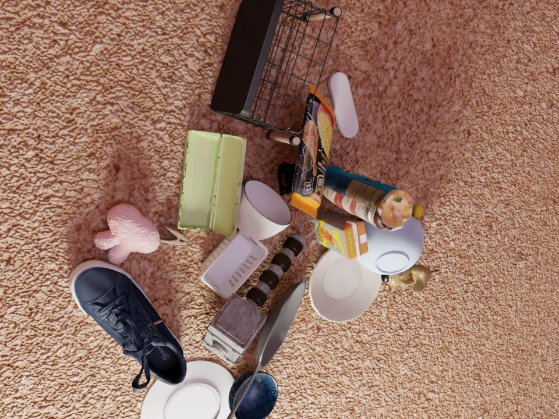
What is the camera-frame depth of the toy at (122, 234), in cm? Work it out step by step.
Opposite edges: (112, 206), (153, 251)
Real size across the line of sight ~ 10.8 cm
Apparent size = sqrt((153 - 112)**2 + (251 - 206)**2) = 61 px
Focal length ~ 530 px
Depth = focal length * real size / apparent size = 530 * 10.8 / 61 = 93.8 cm
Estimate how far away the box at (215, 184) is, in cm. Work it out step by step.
Opposite edges: (217, 133), (206, 230)
Real size across the line of sight ~ 18.0 cm
Apparent size = sqrt((217 - 206)**2 + (230 - 133)**2) = 98 px
Depth = focal length * real size / apparent size = 530 * 18.0 / 98 = 97.3 cm
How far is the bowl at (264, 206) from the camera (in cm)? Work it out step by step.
Opposite edges: (258, 180), (258, 240)
Real size across the line of sight ~ 11.4 cm
Apparent size = 240 - 180 = 60 px
Depth = focal length * real size / apparent size = 530 * 11.4 / 60 = 100.7 cm
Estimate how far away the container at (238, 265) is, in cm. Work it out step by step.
Opposite edges: (260, 242), (215, 292)
Real size across the line of sight ~ 13.1 cm
Apparent size = sqrt((260 - 215)**2 + (292 - 242)**2) = 67 px
Depth = focal length * real size / apparent size = 530 * 13.1 / 67 = 103.6 cm
